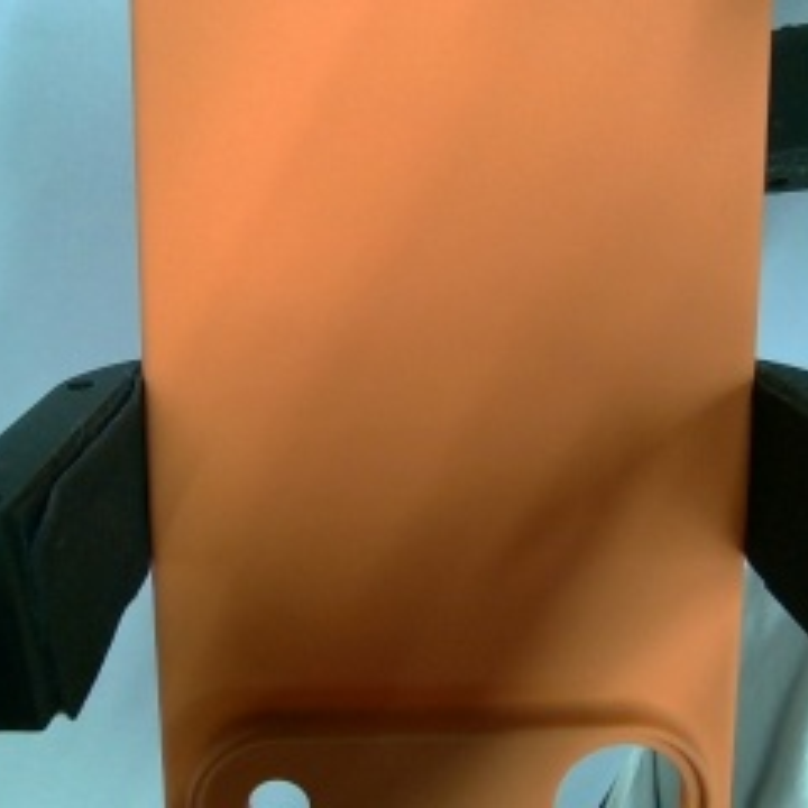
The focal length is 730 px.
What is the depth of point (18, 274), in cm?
15.1
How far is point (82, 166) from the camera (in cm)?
15.1
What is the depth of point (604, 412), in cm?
8.3
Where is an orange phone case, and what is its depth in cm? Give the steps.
Location: (452, 176)
Edges: (149, 403), (745, 403)
Span in pixels = 745 - 149 = 596 px
Real span: about 6.7 cm
Depth = focal length * real span / span in pixels = 730 * 6.7 / 596 = 8.2 cm
